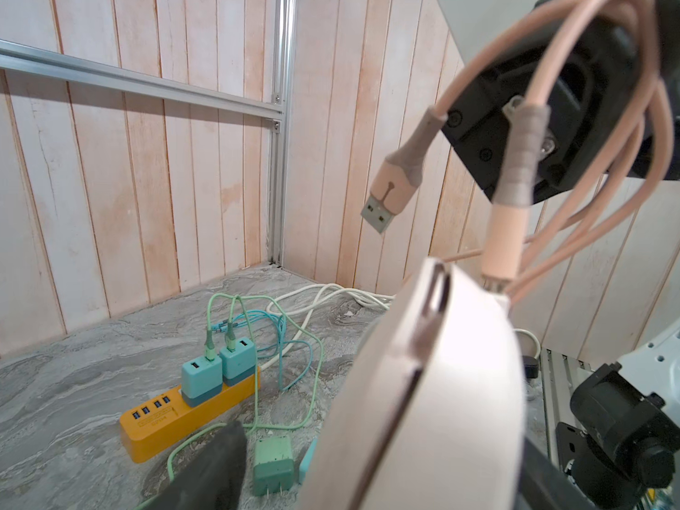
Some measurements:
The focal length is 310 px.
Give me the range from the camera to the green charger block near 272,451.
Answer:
13.1 in
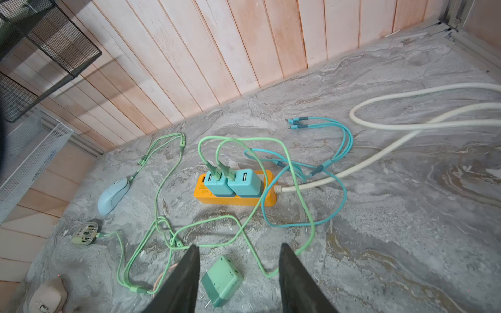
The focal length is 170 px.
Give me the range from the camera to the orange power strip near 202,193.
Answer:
13.4 in
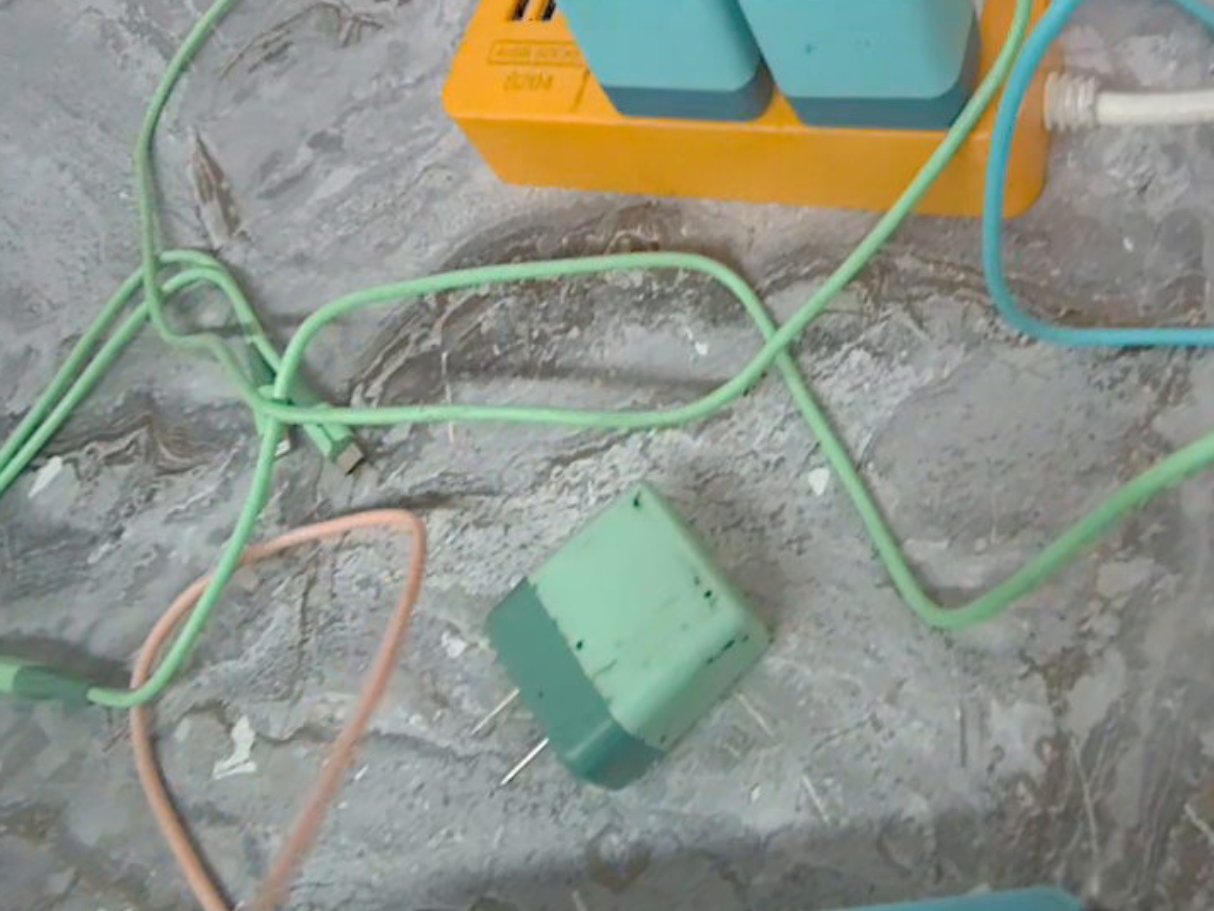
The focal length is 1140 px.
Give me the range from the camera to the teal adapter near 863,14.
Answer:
8.8 in
